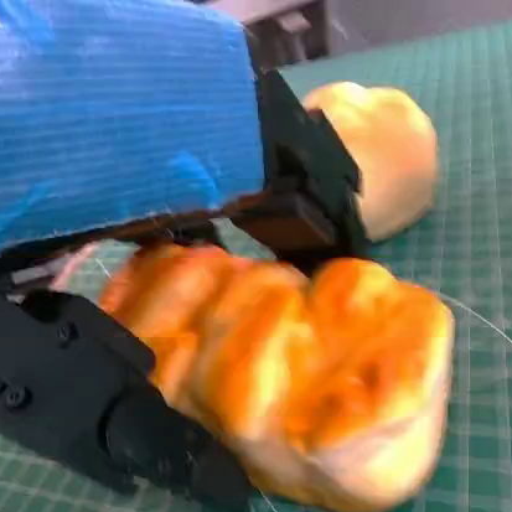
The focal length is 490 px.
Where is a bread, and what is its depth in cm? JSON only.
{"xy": [386, 133], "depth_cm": 16.1}
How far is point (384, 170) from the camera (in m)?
0.160
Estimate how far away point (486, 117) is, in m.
0.226
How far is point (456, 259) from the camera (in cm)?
16.5
